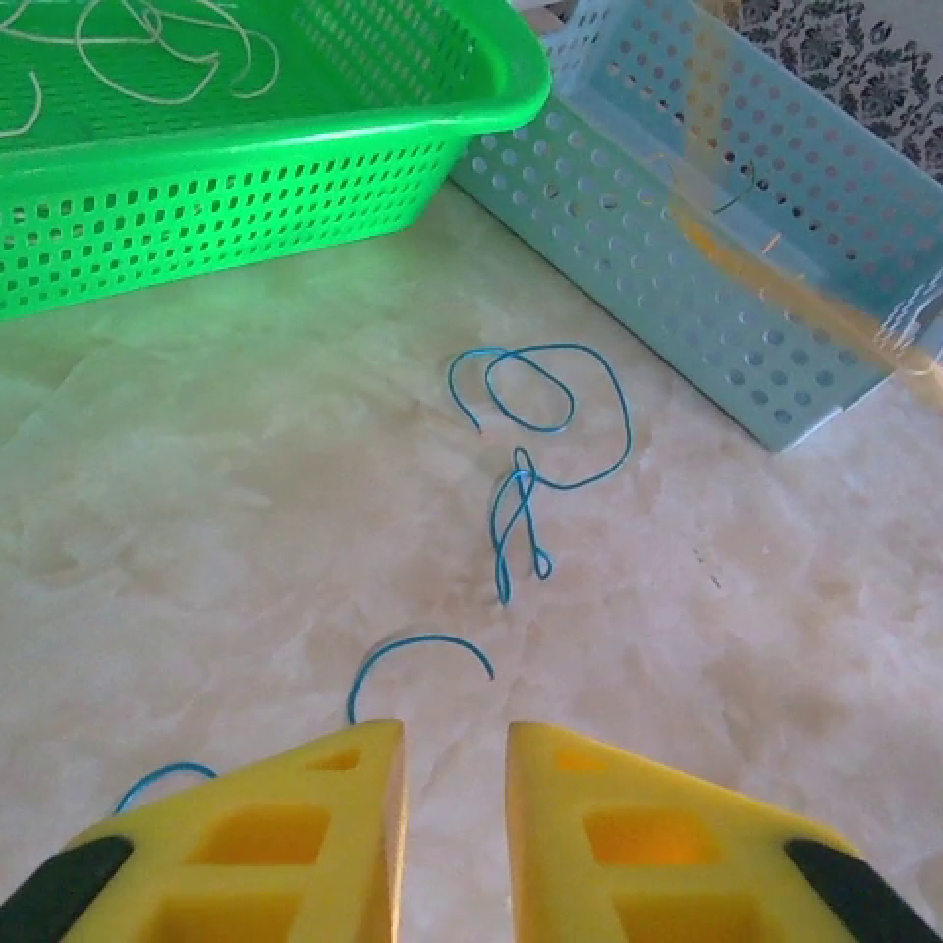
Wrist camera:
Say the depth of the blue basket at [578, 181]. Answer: 385 mm
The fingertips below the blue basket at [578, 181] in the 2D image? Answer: yes
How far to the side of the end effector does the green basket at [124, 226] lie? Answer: left 117 mm
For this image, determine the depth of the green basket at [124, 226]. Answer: 270 mm
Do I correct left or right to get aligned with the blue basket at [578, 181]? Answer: right
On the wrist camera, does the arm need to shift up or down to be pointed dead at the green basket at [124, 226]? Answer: up
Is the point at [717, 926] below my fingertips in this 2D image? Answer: yes
